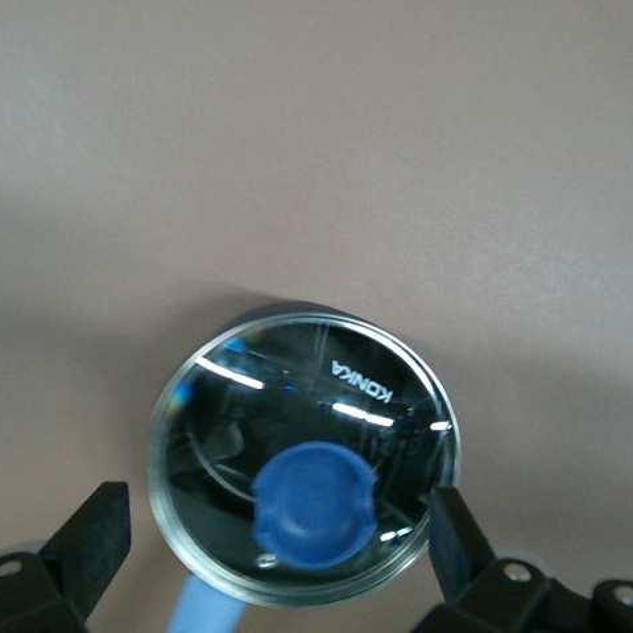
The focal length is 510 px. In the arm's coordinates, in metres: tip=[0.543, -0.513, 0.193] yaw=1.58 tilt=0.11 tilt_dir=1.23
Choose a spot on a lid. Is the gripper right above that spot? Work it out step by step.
Lid: pixel (296, 376)
Going straight down, the gripper lands at: (271, 408)
Gap right in the picture ≈ 0.013 m
Gap up in the picture ≈ 0.019 m
Picture right, in the arm's axes = (cos(yaw), sin(yaw)) = (cos(1.58), sin(1.58)) = (-0.009, 1.000)
Picture up, in the arm's axes = (-sin(yaw), cos(yaw)) = (-1.000, -0.009)
Move = gap right × picture right + gap up × picture up = 0.013 × (-0.009, 1.000) + 0.019 × (-1.000, -0.009) = (-0.019, 0.013) m
Goal = tip + move = (0.543, -0.513) + (-0.019, 0.013) = (0.524, -0.500) m
Distance to move = √((-0.019)² + 0.013²) = 0.023 m
Lined up (within 0.02 m)? 0.023 ≥ 0.02, so no
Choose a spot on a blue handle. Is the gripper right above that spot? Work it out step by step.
Blue handle: pixel (205, 609)
Going straight down, the gripper lands at: (271, 408)
Gap right in the picture ≈ -0.043 m
Gap up in the picture ≈ -0.118 m
Picture right, in the arm's axes = (cos(yaw), sin(yaw)) = (cos(1.58), sin(1.58)) = (-0.009, 1.000)
Picture up, in the arm's axes = (-sin(yaw), cos(yaw)) = (-1.000, -0.009)
Move = gap right × picture right + gap up × picture up = -0.043 × (-0.009, 1.000) + (-0.118) × (-1.000, -0.009) = (0.118, -0.042) m
Goal = tip + move = (0.543, -0.513) + (0.118, -0.042) = (0.661, -0.555) m
Distance to move = √(0.118² + (-0.042)²) = 0.125 m
Lined up (within 0.02 m)? 0.125 ≥ 0.02, so no
